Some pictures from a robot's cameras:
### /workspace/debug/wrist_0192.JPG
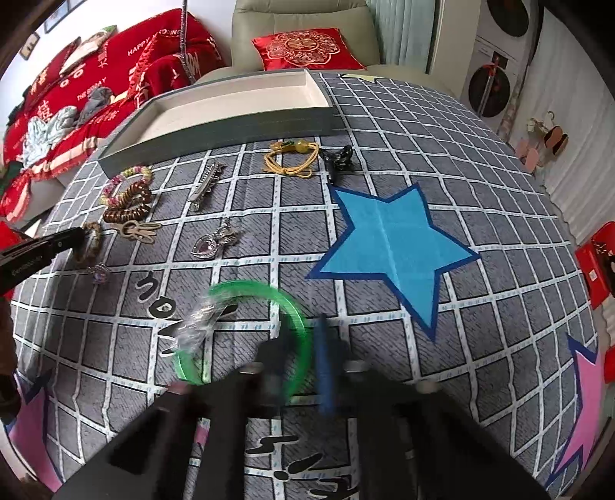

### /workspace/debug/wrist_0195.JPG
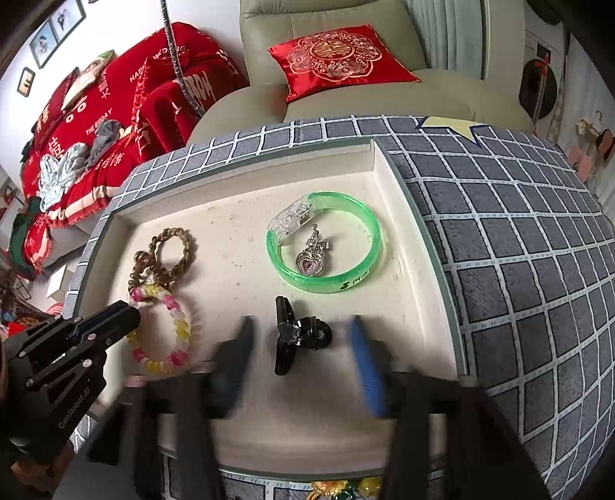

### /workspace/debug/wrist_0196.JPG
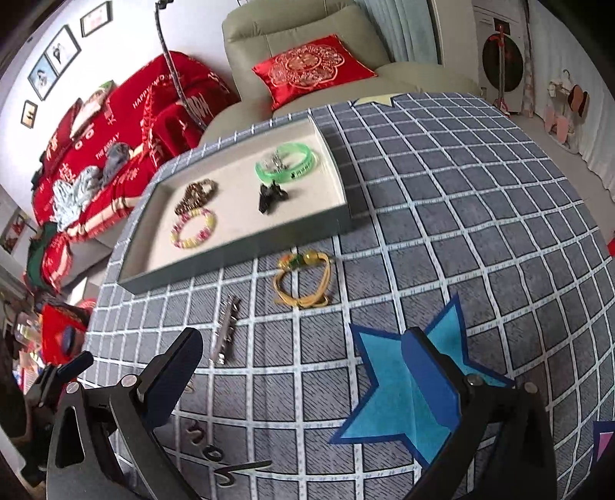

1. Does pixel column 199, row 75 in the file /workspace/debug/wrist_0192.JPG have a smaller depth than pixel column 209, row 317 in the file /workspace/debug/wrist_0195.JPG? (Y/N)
N.
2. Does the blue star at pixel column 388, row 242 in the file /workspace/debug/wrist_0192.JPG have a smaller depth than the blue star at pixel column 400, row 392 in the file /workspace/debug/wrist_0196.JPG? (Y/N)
N.
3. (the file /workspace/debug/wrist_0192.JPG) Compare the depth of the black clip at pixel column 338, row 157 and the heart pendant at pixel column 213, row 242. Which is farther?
The black clip.
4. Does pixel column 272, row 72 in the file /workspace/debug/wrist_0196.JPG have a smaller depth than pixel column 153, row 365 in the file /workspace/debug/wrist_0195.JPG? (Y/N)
N.
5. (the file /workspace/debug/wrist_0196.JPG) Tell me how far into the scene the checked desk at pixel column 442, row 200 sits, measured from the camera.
19.7 cm.
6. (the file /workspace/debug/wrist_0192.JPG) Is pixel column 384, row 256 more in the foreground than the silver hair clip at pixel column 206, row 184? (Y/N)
Y.
